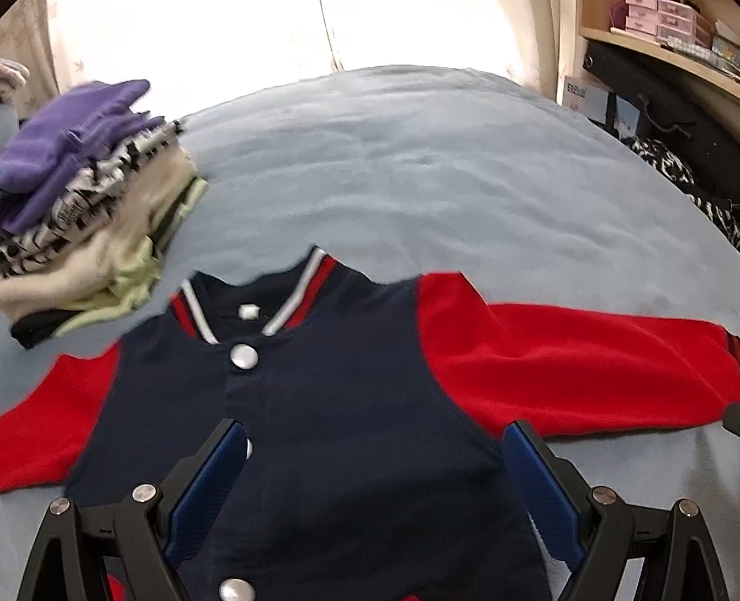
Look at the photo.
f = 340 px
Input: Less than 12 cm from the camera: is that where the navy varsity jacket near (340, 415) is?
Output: no
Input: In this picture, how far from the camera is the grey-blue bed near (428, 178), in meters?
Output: around 0.387 m
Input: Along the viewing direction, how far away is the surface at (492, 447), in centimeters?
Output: around 16.1 cm
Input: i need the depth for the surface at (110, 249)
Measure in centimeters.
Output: around 27.3 cm
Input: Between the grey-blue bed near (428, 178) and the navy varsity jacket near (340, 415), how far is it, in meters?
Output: around 0.305 m
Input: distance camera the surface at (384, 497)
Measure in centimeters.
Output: around 15.0 cm
